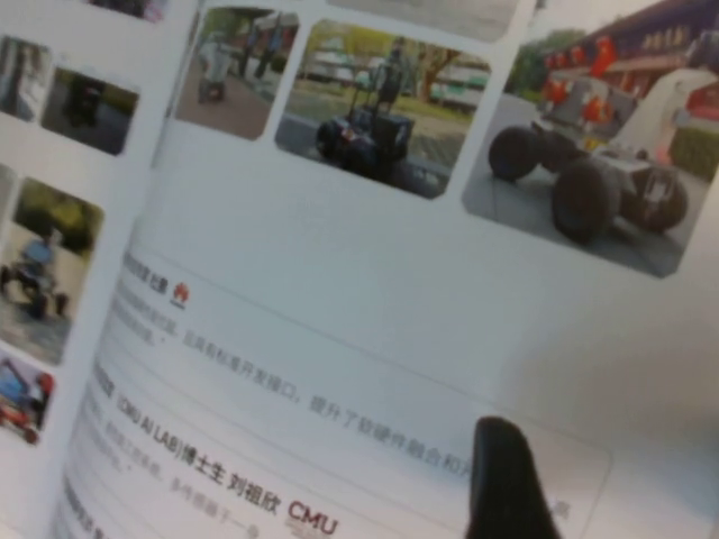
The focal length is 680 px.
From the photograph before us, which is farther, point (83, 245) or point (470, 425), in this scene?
point (83, 245)

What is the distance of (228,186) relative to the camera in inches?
6.87

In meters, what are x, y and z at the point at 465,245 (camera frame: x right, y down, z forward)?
(0.023, -0.008, 0.144)

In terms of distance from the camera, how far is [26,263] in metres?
0.249

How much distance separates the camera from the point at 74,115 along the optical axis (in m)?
0.241

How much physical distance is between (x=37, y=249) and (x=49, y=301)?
0.064ft

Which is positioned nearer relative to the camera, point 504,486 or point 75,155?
point 504,486

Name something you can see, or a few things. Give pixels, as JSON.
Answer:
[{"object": "page", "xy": [370, 316]}]

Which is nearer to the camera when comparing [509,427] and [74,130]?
[509,427]

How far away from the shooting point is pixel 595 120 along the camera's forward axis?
137 mm

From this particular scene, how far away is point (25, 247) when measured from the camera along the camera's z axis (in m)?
0.249

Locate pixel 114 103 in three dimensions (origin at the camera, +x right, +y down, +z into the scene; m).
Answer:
(-0.082, -0.061, 0.233)

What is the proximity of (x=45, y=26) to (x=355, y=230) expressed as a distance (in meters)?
0.167

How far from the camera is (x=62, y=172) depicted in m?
0.242

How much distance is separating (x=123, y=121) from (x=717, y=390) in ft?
0.636

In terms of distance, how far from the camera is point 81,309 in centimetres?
23.7

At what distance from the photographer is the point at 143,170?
0.742ft

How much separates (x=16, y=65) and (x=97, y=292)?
0.095 m
